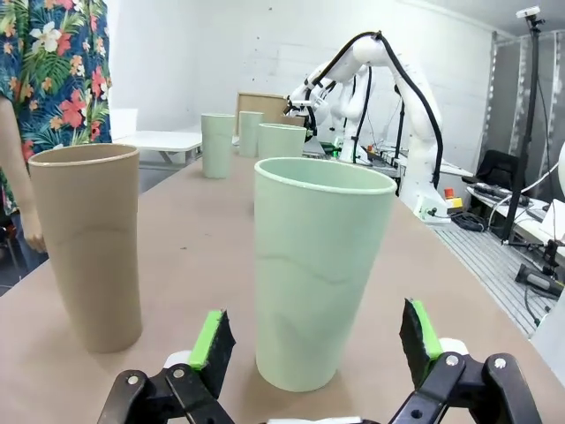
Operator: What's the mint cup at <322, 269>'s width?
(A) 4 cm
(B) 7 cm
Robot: (B) 7 cm
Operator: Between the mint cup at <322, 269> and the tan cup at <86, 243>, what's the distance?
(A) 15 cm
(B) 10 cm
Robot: (A) 15 cm
